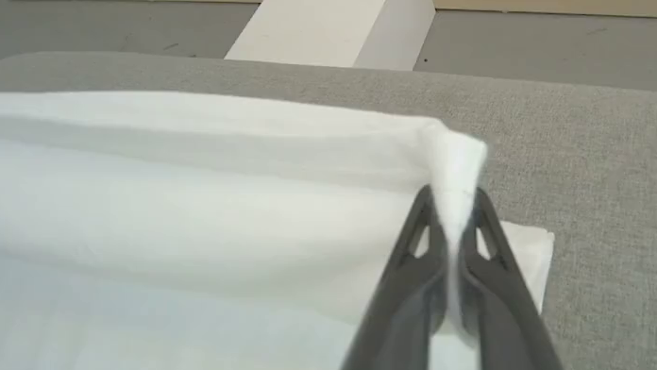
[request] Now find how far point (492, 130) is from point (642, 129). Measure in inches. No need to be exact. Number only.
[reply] 3
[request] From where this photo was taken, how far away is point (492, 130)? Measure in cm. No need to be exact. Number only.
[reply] 23
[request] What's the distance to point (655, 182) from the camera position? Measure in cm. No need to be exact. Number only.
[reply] 18
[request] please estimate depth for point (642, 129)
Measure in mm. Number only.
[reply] 200
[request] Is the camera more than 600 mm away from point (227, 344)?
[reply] No
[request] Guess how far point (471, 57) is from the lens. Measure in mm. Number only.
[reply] 729
